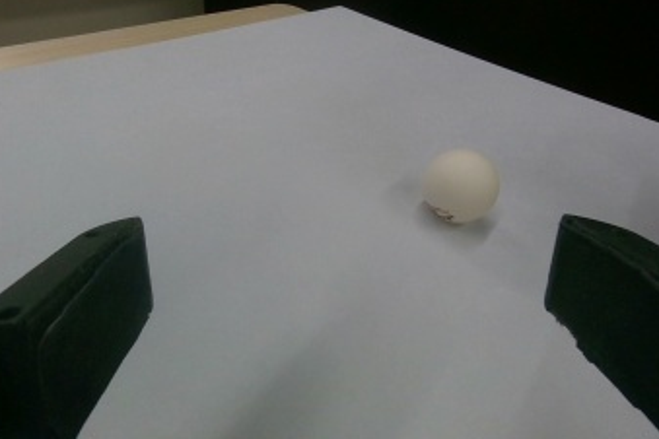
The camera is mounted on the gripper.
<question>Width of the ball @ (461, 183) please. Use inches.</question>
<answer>1.5in</answer>
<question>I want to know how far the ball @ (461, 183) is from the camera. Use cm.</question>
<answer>21.2cm</answer>
